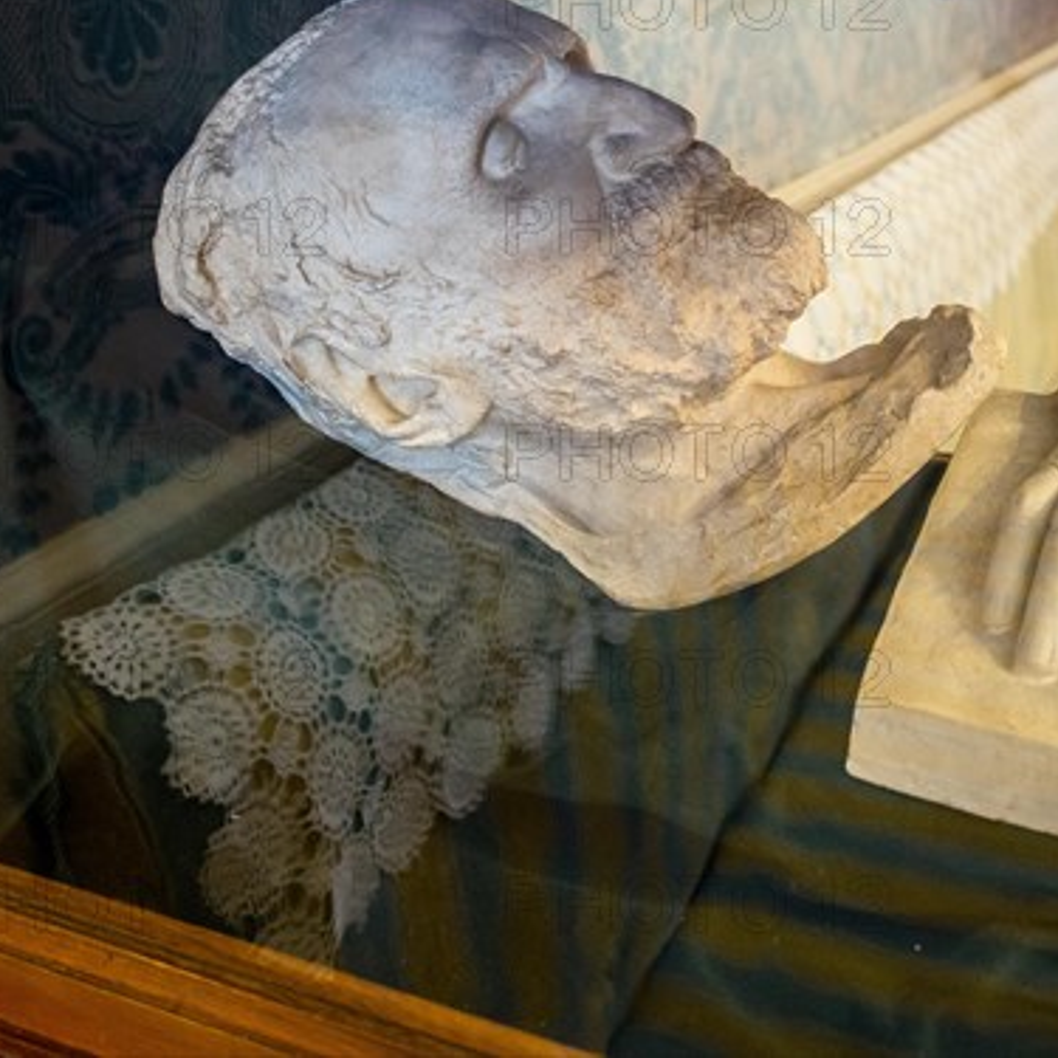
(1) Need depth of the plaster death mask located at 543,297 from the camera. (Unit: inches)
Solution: Approx. 42 in.
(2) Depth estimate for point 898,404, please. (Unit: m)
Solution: Approx. 0.95 m.
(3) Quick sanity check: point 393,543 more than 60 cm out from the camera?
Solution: Yes.
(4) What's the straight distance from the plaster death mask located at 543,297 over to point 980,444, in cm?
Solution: Approx. 22 cm.
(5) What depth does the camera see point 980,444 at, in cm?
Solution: Approx. 95 cm.
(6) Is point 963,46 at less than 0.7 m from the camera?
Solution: No.
